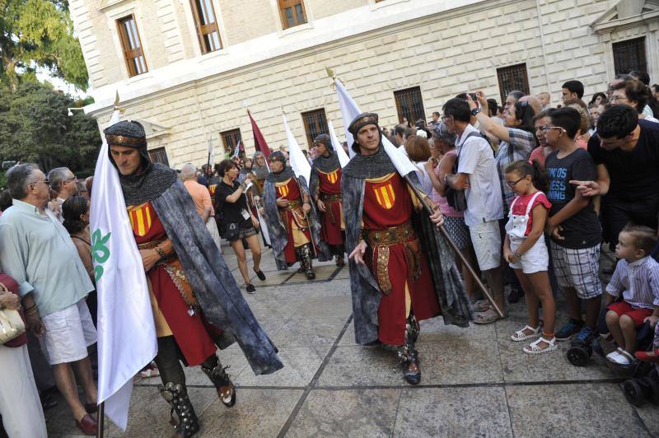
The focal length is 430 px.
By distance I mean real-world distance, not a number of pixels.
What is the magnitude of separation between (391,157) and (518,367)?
1766 millimetres

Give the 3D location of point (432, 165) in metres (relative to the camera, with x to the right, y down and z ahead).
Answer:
(1.03, -0.54, 4.25)

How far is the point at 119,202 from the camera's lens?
2.80 meters

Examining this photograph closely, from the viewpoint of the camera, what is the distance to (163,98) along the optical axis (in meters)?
19.2

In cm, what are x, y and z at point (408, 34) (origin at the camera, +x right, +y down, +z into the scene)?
(293, -679, 1571)

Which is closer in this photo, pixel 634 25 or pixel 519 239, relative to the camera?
pixel 519 239

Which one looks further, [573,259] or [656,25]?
[656,25]

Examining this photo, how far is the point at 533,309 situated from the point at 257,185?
5.41 m

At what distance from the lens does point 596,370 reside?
2.82m

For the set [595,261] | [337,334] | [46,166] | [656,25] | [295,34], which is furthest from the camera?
[46,166]

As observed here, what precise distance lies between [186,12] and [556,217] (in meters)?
19.2

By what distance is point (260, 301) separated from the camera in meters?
5.68

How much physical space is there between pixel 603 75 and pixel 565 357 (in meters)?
15.0

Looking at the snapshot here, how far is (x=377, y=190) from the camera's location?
3.26 metres

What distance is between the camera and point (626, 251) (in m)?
2.67

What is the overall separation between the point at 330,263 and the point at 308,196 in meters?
1.29

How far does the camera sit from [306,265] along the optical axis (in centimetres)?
652

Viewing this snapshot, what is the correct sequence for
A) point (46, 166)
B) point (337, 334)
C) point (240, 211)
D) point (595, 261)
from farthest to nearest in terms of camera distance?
point (46, 166)
point (240, 211)
point (337, 334)
point (595, 261)

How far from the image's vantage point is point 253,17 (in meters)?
17.5

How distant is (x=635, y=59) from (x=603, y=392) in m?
16.0

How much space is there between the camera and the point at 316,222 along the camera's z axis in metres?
6.39

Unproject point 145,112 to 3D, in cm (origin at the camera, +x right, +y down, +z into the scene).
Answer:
(-846, -490, 1959)
